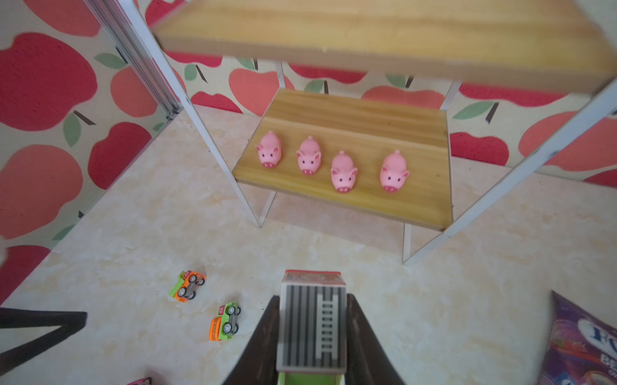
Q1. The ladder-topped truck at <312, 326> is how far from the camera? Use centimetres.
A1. Maybe 8 cm.

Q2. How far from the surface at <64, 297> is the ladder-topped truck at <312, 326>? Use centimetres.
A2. It's about 56 cm.

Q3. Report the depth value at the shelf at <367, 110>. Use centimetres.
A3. It's roughly 36 cm from the lens.

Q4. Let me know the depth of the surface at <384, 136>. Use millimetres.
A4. Looks like 326 mm.

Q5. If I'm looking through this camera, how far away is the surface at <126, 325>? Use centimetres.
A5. Maybe 36 cm.

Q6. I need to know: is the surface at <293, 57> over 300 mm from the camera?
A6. No

